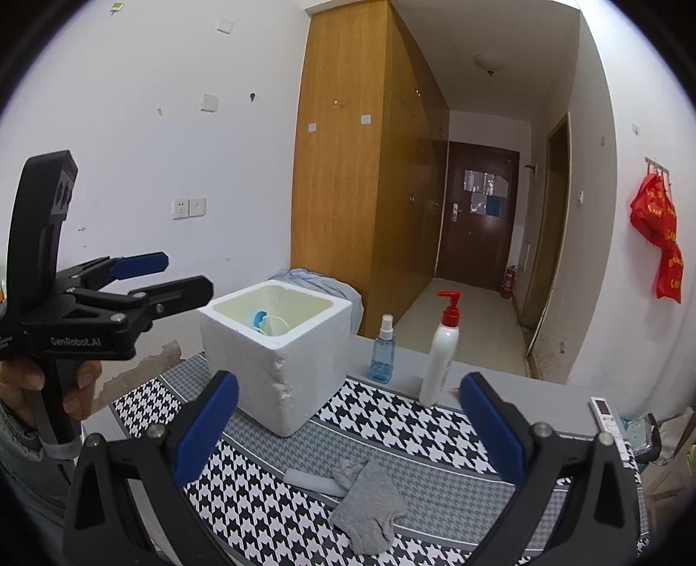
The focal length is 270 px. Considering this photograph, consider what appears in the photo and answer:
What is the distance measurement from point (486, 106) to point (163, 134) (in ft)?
11.90

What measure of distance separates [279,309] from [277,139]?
134.3cm

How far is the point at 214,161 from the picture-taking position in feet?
3.47

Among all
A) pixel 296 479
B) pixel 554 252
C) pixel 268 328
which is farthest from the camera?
pixel 554 252

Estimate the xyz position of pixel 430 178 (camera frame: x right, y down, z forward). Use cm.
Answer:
(86.0, -123.3, 251.0)

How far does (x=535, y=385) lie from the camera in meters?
0.45

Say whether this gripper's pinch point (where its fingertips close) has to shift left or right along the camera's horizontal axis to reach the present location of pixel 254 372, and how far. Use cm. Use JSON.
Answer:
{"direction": "left", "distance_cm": 11.9}

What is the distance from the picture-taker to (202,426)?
0.07 meters

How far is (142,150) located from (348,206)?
3.738 ft

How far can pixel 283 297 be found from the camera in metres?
0.47

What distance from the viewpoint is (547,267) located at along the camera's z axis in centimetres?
212.8

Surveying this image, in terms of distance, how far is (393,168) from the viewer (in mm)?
1509

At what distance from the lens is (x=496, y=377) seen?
0.48 meters

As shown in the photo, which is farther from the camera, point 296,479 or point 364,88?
point 364,88

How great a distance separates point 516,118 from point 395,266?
3062mm

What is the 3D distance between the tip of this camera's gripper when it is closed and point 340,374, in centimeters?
32.3

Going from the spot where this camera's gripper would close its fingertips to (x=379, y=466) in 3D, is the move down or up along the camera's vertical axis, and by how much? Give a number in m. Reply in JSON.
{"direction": "down", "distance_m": 0.176}

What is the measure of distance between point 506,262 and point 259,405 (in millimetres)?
3843

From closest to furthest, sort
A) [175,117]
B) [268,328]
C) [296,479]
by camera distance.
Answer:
[296,479]
[268,328]
[175,117]

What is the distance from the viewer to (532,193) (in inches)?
100.36

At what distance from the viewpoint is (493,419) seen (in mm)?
76

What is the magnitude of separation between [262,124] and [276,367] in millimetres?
1465

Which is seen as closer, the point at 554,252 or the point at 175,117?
the point at 175,117

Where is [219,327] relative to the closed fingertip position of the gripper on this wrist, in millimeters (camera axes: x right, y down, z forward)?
(-174, 4, 196)

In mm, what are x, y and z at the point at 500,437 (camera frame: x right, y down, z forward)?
(51, 47, 69)

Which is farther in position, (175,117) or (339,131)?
(339,131)

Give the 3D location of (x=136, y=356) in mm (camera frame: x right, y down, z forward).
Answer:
(-964, 272, 906)
